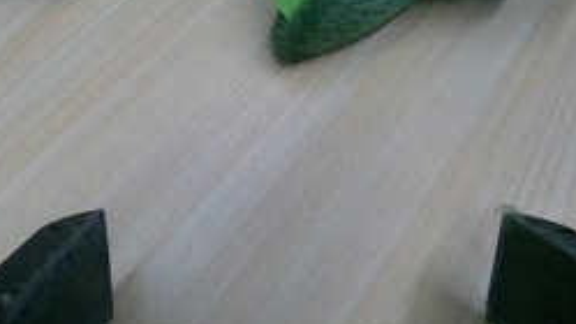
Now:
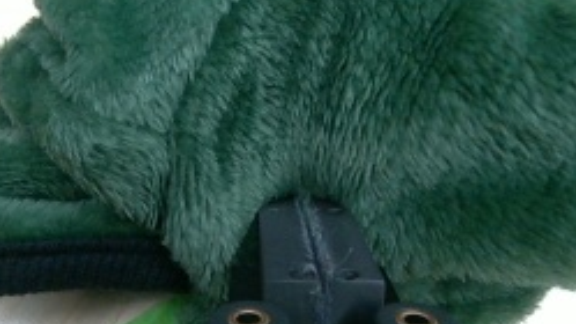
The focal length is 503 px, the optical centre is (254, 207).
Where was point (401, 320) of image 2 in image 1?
on the gripper
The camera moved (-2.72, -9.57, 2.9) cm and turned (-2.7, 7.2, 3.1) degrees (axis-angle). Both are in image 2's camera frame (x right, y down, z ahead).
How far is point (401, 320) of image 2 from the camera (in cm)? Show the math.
Same point in image 1: it moves with the camera, so can't triangulate
Estimated depth: about 7.0 cm
